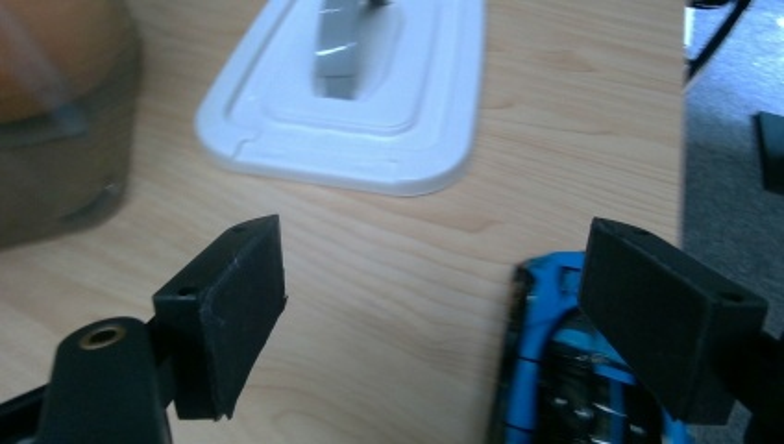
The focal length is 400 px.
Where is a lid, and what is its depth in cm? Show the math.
Location: (416, 139)
Edges: (206, 98), (477, 98)
Span in the image = 477 − 206 = 271 px
Physical span ≈ 17.3 cm
Distance = focal length × physical span / span in the image = 400 × 17.3 / 271 = 25.5 cm
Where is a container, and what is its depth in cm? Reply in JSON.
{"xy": [58, 156], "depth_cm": 23.6}
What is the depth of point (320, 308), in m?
0.187
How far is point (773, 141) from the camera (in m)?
1.098
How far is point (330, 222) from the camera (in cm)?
21.3
